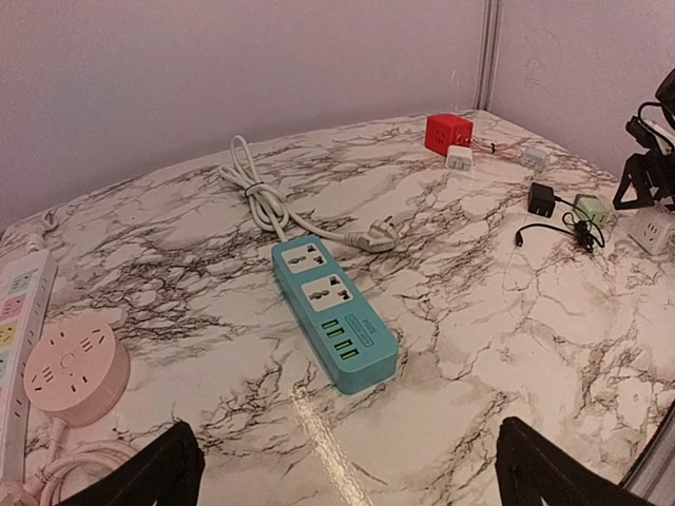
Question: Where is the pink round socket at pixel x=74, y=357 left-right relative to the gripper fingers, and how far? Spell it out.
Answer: left twenty-three centimetres

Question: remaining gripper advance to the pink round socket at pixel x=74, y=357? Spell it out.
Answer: eleven centimetres

